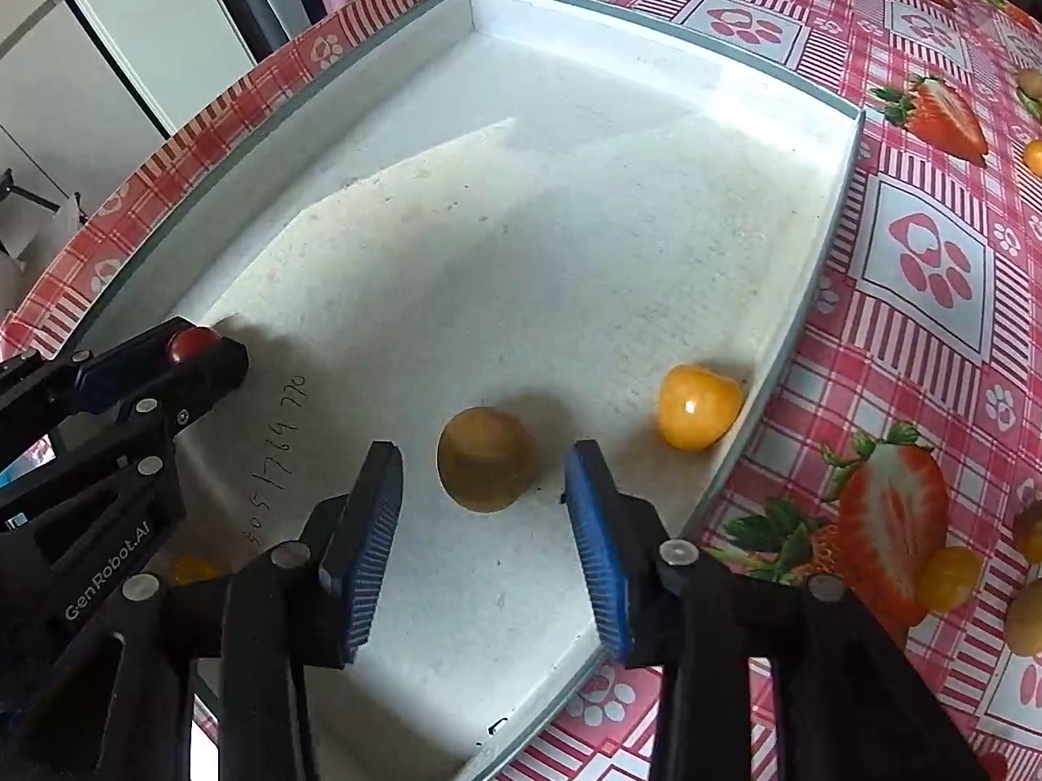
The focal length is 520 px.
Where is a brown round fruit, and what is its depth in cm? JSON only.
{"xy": [487, 457], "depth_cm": 12.6}
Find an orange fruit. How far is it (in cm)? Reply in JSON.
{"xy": [698, 407], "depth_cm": 12.5}
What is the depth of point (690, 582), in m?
0.065
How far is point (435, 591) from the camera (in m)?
0.131
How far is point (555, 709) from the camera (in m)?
0.089
